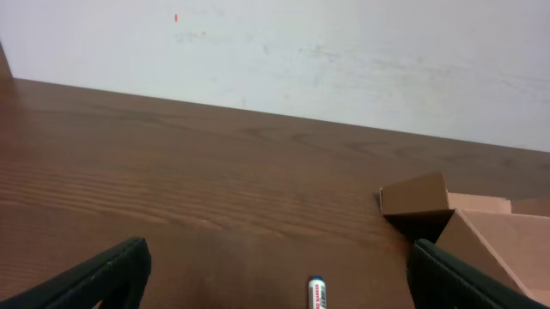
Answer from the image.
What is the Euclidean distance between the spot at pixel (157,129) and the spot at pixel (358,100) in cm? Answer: 41
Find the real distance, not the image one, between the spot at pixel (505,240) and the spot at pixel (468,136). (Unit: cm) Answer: 45
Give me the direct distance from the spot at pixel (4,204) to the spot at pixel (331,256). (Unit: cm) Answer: 37
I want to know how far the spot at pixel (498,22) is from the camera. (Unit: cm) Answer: 52
